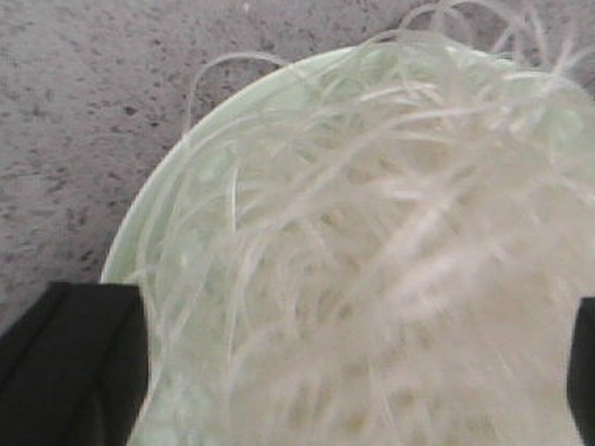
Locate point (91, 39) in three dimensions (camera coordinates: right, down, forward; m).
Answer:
(-0.065, -0.058, 0.248)

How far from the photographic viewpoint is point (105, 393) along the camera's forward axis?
94 millimetres

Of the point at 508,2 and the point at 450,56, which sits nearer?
the point at 450,56

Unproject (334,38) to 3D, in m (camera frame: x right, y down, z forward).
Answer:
(0.012, -0.061, 0.249)

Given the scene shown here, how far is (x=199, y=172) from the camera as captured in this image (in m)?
0.226

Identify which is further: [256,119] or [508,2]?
[508,2]

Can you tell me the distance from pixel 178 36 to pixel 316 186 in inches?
2.78

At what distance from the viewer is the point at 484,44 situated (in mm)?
252

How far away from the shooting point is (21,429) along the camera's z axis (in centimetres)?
8.1

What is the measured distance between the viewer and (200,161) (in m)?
0.225

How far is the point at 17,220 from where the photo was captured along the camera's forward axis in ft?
0.775

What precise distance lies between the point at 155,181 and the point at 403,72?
3.22 inches

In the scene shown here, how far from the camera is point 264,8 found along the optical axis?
25.1 centimetres

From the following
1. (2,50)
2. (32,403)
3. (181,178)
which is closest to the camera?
(32,403)

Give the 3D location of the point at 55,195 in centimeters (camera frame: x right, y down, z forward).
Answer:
(-7.2, -0.9, 23.8)

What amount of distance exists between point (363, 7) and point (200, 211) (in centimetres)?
8.9

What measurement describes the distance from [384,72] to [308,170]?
0.040 metres

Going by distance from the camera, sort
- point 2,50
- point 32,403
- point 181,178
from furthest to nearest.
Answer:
1. point 2,50
2. point 181,178
3. point 32,403

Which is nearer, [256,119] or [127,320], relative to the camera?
[127,320]

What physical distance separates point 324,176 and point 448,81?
0.052m

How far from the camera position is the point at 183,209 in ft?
0.738

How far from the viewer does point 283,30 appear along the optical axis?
0.819 ft

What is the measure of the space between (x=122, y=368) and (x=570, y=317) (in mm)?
136
